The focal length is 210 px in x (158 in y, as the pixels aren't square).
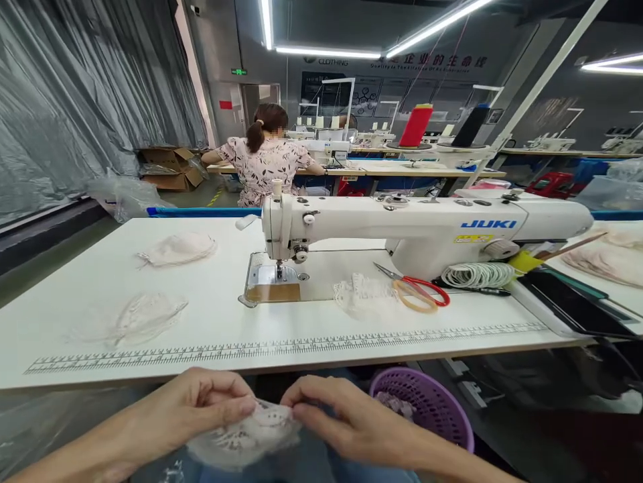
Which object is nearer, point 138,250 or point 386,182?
point 138,250

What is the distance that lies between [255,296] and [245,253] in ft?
0.528

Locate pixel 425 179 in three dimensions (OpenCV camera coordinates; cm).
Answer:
(90.0, -72.0, 192.9)

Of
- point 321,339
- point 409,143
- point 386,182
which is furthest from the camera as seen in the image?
point 386,182

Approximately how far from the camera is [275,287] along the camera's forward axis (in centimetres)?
40.2

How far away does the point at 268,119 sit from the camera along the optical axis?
38.81 inches

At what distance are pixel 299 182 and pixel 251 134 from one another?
2.539 ft

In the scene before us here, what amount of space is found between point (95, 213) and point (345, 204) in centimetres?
258.2

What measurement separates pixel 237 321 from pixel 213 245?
0.850ft

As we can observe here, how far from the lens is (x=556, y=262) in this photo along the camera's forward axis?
612 mm

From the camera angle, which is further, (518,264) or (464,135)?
(464,135)

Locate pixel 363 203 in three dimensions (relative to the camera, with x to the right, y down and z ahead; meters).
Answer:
(0.063, -0.077, 0.328)

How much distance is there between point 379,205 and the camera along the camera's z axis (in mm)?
327

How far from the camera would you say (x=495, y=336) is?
0.376 meters

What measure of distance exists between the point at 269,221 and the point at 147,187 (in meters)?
2.198

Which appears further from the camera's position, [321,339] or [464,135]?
[464,135]

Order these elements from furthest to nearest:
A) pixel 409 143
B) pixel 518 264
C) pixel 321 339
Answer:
1. pixel 409 143
2. pixel 518 264
3. pixel 321 339

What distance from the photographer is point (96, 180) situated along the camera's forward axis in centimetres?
164.1

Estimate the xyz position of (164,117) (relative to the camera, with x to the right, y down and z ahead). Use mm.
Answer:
(-2184, -2304, 2654)

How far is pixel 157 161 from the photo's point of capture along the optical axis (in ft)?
7.682

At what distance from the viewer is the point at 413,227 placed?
1.159 ft

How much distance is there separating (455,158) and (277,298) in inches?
81.52

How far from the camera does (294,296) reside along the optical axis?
0.387 m
